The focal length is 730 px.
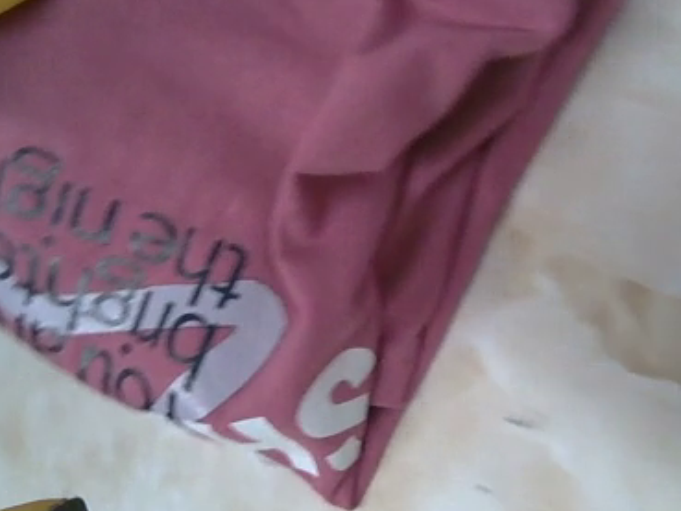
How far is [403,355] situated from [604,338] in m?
0.055

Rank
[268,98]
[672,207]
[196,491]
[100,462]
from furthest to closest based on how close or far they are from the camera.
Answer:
1. [100,462]
2. [196,491]
3. [268,98]
4. [672,207]

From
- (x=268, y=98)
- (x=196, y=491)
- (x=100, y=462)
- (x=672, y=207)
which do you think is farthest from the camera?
(x=100, y=462)

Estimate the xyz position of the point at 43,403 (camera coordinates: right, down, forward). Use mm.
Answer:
(-115, 58, 296)

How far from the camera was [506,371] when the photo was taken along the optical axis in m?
0.192

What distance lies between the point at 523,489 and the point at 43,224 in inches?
5.80

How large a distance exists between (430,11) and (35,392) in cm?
21.7

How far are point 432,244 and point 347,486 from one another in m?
0.071

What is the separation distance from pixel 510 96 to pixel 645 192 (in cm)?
4.5

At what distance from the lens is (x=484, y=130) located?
0.198 m

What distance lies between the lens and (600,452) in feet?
0.563

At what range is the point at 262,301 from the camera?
0.193m

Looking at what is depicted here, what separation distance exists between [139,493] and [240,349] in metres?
0.093

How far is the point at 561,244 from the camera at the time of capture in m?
0.194

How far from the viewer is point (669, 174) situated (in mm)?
182

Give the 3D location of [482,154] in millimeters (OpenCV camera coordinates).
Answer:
(41, -29, 204)

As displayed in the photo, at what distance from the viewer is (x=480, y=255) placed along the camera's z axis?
0.676ft

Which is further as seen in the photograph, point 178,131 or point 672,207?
point 178,131

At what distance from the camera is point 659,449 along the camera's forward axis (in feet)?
0.539

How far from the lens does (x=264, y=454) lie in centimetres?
21.1

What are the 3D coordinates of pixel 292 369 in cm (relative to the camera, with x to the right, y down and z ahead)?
(-1.2, 2.9, 18.7)

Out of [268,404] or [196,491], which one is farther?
[196,491]

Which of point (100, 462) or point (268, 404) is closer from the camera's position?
point (268, 404)
